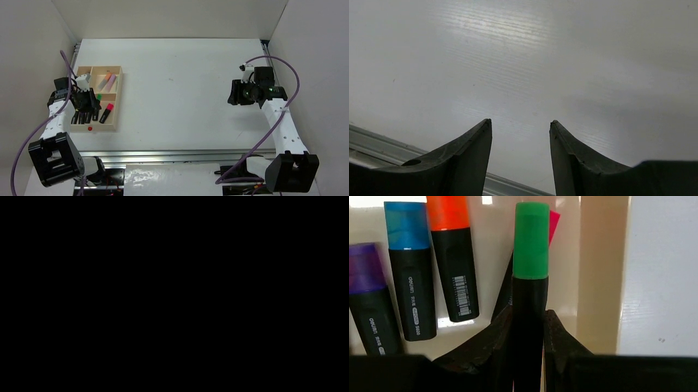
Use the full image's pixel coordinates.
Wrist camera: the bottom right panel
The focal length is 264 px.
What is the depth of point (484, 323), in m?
0.229
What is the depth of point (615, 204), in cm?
17.6
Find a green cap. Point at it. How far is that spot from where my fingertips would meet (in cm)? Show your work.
Where the fingertips would meet: at (529, 313), depth ≈ 14.9 cm
Green cap: at (530, 248), depth ≈ 11.0 cm
Ahead = object depth − fingertip depth = 11.0 − 14.9 = -3.9 cm
Right of the fingertips ≈ 0.2 cm
Down from the fingertips ≈ -3.1 cm
Straight-line distance = √(ahead² + right² + down²) = √((-3.9)² + 0.2² + (-3.1)²) = 5.0 cm
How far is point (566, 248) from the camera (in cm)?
23.1
